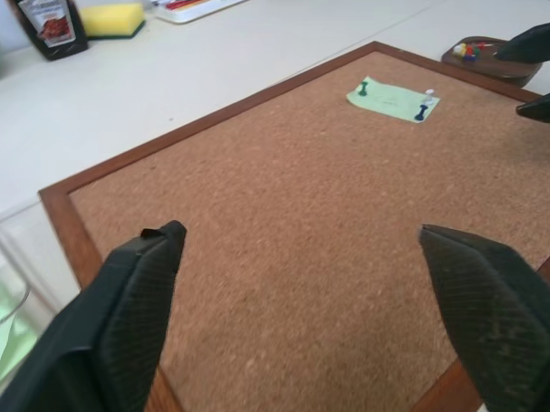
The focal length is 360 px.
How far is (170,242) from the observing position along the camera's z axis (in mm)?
96

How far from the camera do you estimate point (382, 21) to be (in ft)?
1.70

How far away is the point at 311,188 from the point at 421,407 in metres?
0.15

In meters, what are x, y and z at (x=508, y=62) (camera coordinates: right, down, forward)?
(0.242, -0.148, 0.367)

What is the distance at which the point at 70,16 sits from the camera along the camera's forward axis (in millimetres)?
498

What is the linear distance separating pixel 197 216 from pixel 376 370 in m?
0.15

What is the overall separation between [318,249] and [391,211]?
0.192 ft

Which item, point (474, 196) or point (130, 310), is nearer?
point (130, 310)

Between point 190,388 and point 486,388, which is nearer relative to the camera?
point 486,388

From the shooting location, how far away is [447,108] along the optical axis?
0.32 meters

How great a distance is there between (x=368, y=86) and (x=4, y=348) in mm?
351

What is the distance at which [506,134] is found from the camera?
28.8 cm

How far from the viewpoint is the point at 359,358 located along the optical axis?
0.17 metres

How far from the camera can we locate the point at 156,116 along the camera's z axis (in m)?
0.37

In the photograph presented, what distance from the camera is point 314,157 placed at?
0.937 ft

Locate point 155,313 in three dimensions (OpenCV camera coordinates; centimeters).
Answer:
(-2.7, 2.4, 8.0)

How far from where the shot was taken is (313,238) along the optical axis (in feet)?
0.75

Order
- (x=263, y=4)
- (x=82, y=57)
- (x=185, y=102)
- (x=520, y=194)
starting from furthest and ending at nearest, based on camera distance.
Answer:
(x=263, y=4)
(x=82, y=57)
(x=185, y=102)
(x=520, y=194)

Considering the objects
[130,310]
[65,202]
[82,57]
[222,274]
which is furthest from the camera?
[82,57]

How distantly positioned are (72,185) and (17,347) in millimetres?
134

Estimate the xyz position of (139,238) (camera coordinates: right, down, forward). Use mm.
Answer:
(-35, 8, 91)

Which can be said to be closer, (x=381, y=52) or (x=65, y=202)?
(x=65, y=202)

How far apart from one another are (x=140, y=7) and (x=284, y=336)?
591mm
